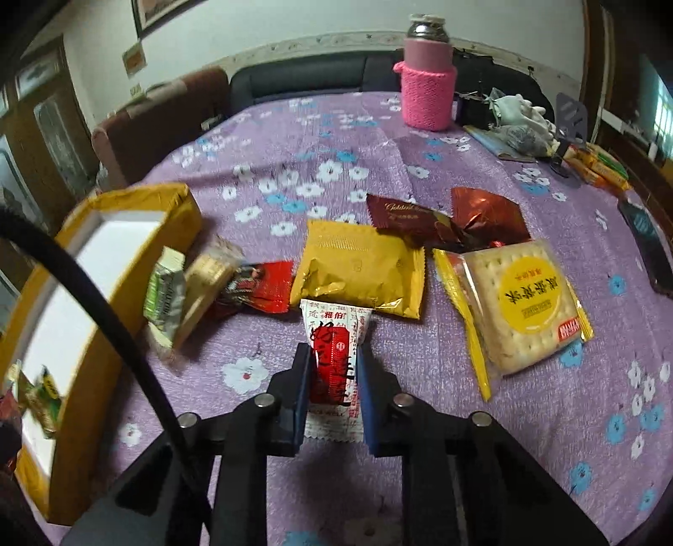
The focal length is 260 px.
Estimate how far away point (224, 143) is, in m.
0.349
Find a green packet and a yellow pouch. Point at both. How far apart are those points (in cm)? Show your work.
Green packet: pixel (166, 290), depth ≈ 12.3 cm
Yellow pouch: pixel (362, 269), depth ≈ 13.4 cm
Difference across the image ≈ 10.9 cm
Depth difference = 13.4 − 12.3 = 1.1 cm
Total distance = √(difference across the image² + depth difference²) = √(10.9² + 1.1²) = 11.0 cm
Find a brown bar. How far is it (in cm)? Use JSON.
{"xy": [404, 214], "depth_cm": 15.5}
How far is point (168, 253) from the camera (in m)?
0.133
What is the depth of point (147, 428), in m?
0.109
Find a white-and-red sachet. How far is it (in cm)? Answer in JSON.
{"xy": [335, 370], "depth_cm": 11.7}
